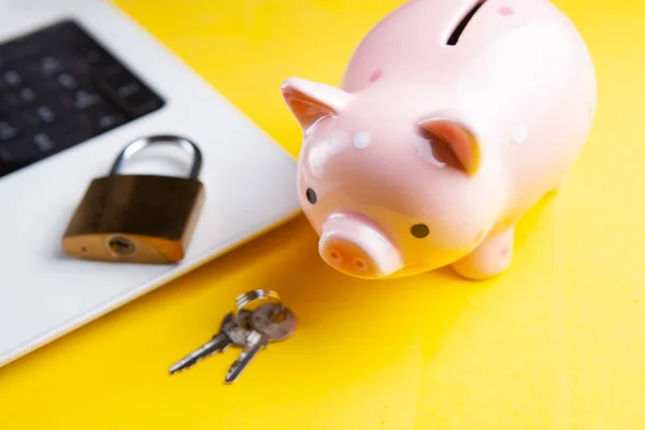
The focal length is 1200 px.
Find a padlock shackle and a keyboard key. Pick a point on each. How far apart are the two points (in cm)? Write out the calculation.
Padlock shackle: pixel (160, 139), depth ≈ 43.3 cm
Keyboard key: pixel (129, 94), depth ≈ 46.6 cm
Gap across the image ≈ 2.6 cm
Depth gap = 46.6 − 43.3 = 3.3 cm
Total distance = √(gap across the image² + depth gap²) = √(2.6² + 3.3²) = 4.2 cm
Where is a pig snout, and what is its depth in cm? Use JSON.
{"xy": [358, 247], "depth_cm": 34.5}
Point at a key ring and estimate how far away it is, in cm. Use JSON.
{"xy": [254, 298], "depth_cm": 39.6}
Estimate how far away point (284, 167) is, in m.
0.430
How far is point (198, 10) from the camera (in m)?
0.531
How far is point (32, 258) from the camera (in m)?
0.402
